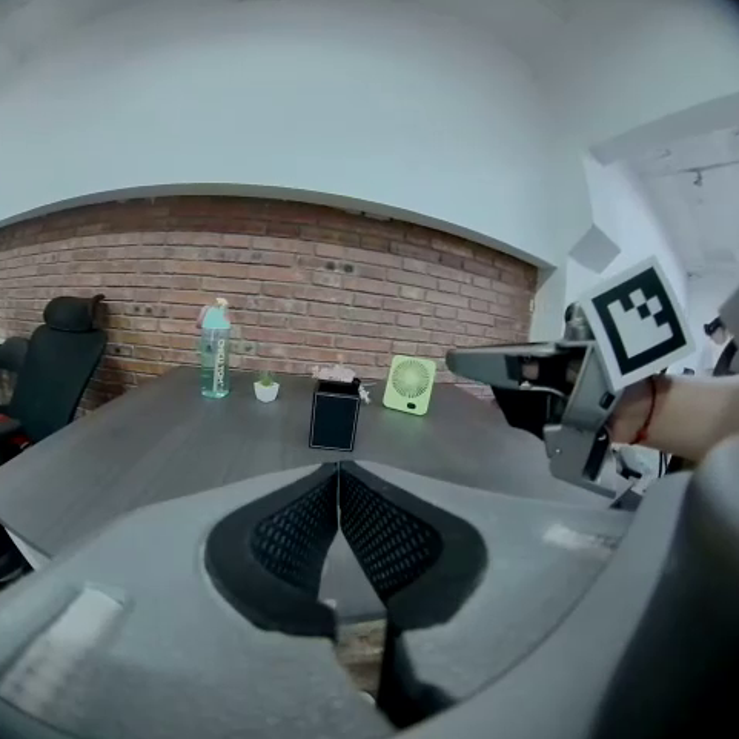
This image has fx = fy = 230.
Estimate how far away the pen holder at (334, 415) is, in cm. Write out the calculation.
Physical span: about 8.7 cm
Opposite edges: (312, 411), (358, 415)
Span in the image = sqrt((358 - 312)^2 + (415 - 411)^2) = 46 px
Distance = focal length * physical span / span in the image = 230 * 8.7 / 46 = 43.5 cm
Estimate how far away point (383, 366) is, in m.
0.994
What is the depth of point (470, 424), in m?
0.614
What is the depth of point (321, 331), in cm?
92.4
